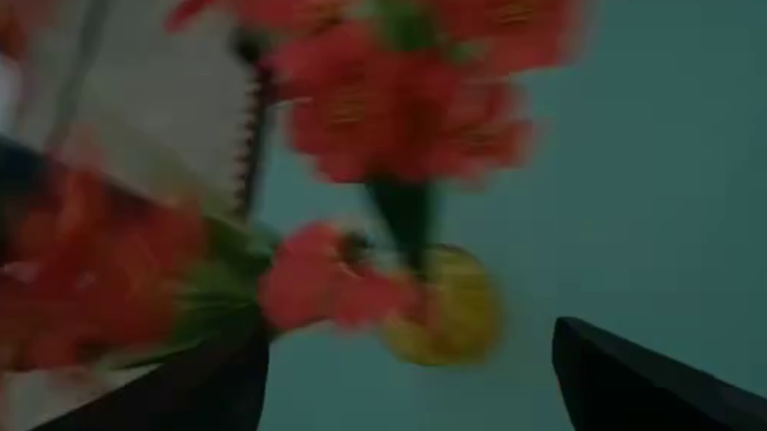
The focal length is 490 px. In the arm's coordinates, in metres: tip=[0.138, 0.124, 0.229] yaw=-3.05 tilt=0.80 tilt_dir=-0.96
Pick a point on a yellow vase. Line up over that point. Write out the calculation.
Yellow vase: at (452, 341)
Spot straight below the gripper: (552, 382)
Offset right in the picture ≈ -0.040 m
Offset up in the picture ≈ 0.019 m
Picture right, in the arm's axes = (cos(yaw), sin(yaw)) = (cos(-3.05), sin(-3.05)) = (-0.996, -0.091)
Picture up, in the arm's axes = (-sin(yaw), cos(yaw)) = (0.091, -0.996)
Move = offset right · picture right + offset up · picture up = -0.040 · (-0.996, -0.091) + 0.019 · (0.091, -0.996) = (0.042, -0.015) m
New position = tip + move = (0.138, 0.124) + (0.042, -0.015) = (0.180, 0.109) m
Distance to move = √(0.042² + (-0.015)²) = 0.045 m
Already lined up (within 0.02 m)? 0.045 ≥ 0.02, so no
